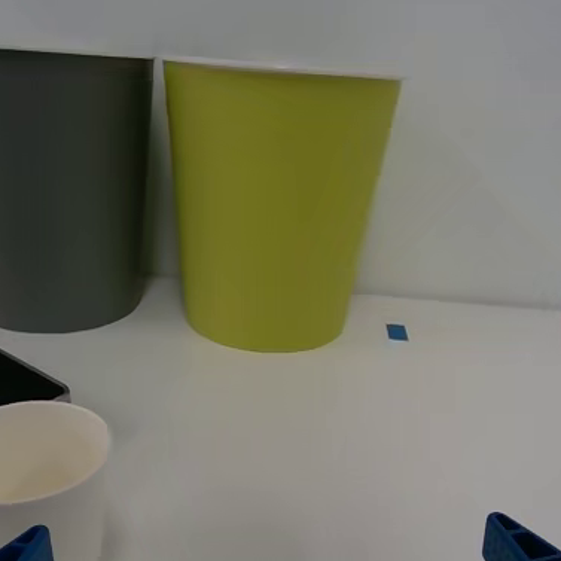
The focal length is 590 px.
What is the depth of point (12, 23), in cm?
56.2
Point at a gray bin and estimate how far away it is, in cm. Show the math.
Position in the image: (43, 185)
Opposite edges: (20, 329), (33, 52)
Size in the image = √((33 - 20)² + (329 - 52)²) = 277 px
Real size ≈ 22.7 cm
Depth = focal length · real size / size in the image = 590 · 22.7 / 277 = 48.4 cm
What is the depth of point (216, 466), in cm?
37.3
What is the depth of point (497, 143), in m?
0.59
